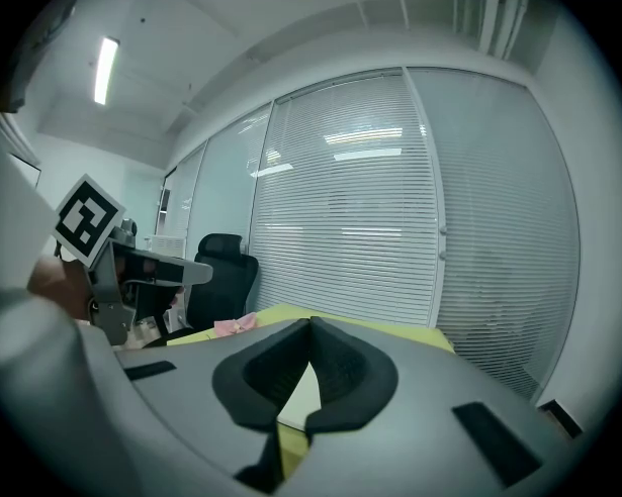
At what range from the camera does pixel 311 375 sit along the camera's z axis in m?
0.301

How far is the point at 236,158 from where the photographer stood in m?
1.161

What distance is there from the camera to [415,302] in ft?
1.871

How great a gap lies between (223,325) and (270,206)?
2.363ft

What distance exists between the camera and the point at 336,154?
0.768m

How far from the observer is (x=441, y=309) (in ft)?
1.715

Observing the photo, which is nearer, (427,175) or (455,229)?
(455,229)

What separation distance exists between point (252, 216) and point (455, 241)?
1159 millimetres

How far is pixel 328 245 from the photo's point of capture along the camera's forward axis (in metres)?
0.760

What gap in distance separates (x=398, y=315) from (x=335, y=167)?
0.810m

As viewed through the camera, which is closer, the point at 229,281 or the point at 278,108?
the point at 229,281

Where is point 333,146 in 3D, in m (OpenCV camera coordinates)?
(0.128, -0.591, 0.779)

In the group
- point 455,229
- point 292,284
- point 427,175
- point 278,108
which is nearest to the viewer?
point 455,229

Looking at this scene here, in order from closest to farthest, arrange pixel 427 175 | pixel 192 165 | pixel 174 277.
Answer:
pixel 174 277
pixel 427 175
pixel 192 165

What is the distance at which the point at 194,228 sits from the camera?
1.365 m

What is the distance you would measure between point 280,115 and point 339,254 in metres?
1.207

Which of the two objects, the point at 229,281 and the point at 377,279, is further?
the point at 229,281

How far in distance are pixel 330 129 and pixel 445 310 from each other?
1156 millimetres

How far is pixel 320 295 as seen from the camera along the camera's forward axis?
761mm

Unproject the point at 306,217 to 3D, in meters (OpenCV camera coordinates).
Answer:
(-0.022, -0.169, 0.822)

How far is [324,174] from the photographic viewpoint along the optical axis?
0.792 metres

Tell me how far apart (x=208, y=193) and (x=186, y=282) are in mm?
1558

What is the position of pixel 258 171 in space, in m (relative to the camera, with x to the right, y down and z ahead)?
(-0.389, -0.566, 1.014)
